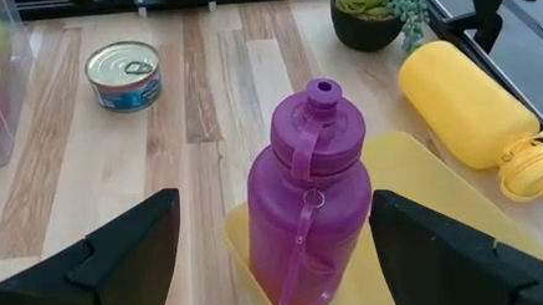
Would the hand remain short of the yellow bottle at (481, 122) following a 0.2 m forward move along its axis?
Yep.
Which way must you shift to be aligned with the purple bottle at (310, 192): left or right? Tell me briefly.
Right for the purple bottle at (310, 192).
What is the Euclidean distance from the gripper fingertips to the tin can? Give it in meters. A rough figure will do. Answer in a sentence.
I estimate 0.40 m.
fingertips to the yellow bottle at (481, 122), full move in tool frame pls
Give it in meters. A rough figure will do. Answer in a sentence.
In the end effector's own frame, reaching the yellow bottle at (481, 122) takes a move of 0.22 m right, 0.06 m down and 0.26 m forward.
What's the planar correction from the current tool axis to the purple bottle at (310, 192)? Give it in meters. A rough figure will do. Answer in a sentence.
Move the gripper 0.03 m right and 0.04 m down.
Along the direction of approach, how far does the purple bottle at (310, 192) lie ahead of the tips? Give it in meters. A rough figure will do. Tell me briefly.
About 0.09 m along the axis.
